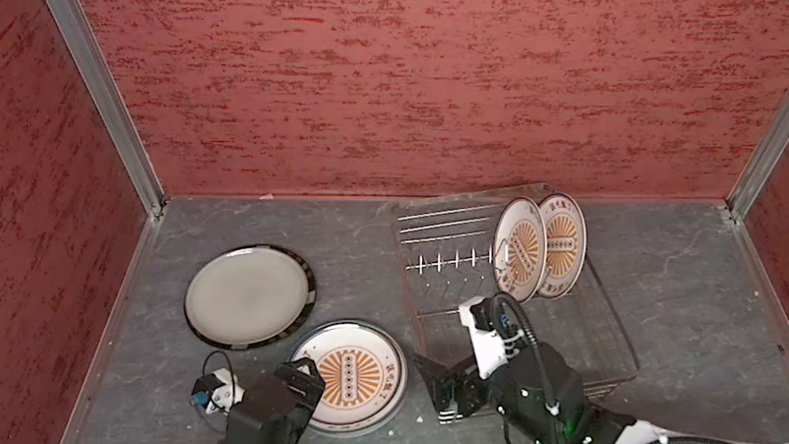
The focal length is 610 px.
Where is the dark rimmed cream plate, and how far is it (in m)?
(243, 297), 1.056 m
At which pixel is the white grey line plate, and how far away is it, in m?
(254, 295), 1.057 m
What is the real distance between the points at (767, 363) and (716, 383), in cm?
10.4
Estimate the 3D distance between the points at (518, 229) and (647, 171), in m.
0.352
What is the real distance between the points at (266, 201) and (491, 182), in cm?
46.5
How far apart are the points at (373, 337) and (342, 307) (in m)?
0.111
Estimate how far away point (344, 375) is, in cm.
96.1
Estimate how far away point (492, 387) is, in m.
0.726
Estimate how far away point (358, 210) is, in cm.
124.2
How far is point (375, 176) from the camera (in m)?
1.246
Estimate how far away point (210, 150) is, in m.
1.195
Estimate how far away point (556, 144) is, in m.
1.175
